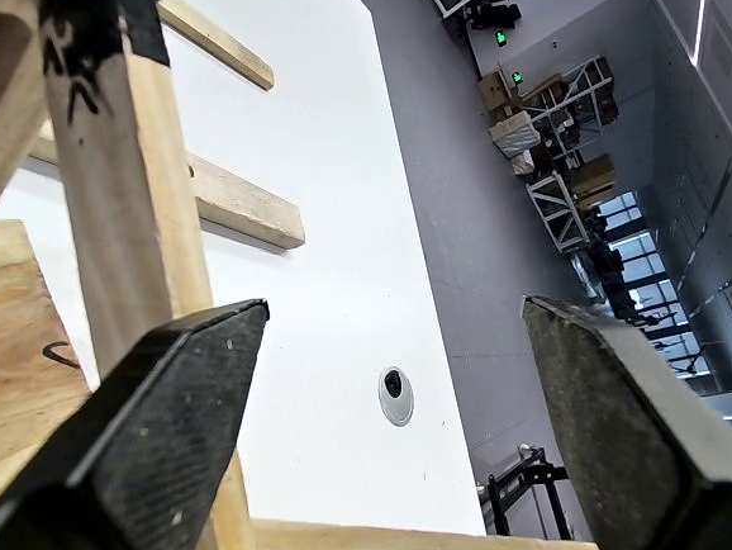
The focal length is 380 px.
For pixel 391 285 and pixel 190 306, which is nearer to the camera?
pixel 190 306

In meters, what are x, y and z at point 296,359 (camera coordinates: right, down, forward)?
(-0.051, 0.063, 0.286)

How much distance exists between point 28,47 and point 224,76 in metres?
0.283

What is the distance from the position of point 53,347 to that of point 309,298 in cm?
17.4

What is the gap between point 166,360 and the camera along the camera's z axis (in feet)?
0.207

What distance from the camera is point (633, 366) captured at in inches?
2.32

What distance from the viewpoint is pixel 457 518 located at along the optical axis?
14.43 inches

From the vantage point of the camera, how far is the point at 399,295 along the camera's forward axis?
0.435m

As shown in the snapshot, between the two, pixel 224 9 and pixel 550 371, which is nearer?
pixel 550 371

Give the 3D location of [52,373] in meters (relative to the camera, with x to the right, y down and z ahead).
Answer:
(-0.134, 0.042, 0.168)

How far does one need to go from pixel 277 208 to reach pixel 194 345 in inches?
9.65

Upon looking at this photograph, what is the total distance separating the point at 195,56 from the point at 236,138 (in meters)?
0.073

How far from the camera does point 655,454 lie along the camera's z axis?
0.052 meters

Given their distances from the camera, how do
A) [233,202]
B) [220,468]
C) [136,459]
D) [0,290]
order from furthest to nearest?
1. [233,202]
2. [0,290]
3. [220,468]
4. [136,459]

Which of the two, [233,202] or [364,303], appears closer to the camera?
[233,202]

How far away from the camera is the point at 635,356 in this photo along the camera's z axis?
0.198 feet

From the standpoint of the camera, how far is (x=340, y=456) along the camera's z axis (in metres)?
0.281

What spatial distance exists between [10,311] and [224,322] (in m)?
0.150

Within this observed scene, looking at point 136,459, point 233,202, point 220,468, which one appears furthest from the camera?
point 233,202

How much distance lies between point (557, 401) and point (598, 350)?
21mm

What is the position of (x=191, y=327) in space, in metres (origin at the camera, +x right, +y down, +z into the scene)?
(-0.031, 0.010, 0.070)

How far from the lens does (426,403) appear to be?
39.7 centimetres

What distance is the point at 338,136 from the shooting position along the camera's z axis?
1.499ft
